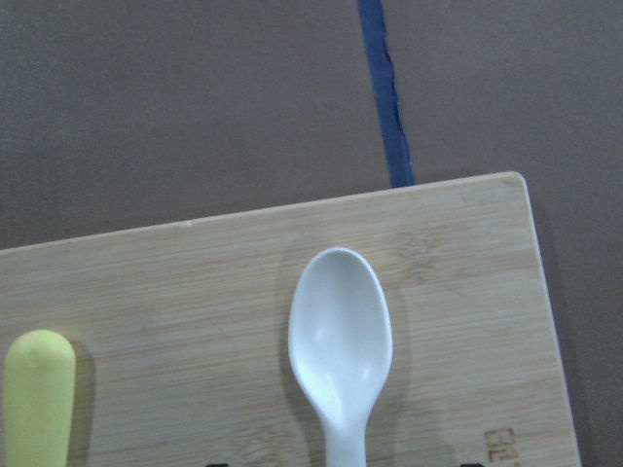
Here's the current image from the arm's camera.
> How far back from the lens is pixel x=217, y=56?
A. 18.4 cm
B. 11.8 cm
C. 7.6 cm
A
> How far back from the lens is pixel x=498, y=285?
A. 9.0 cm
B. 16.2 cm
B
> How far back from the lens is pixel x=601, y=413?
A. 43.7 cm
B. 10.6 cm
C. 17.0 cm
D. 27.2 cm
C
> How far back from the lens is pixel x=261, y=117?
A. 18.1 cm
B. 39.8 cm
A
